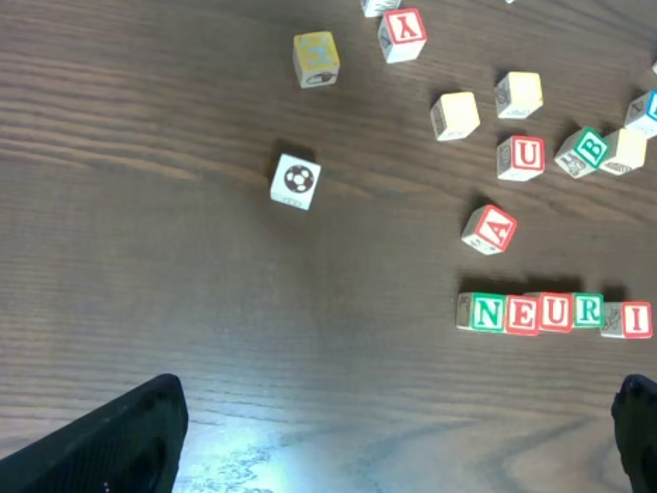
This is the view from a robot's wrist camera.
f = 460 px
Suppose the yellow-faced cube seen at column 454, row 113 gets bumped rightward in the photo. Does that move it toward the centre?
no
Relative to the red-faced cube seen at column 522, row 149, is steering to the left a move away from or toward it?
away from
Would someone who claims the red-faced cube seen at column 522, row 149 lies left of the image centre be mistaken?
yes
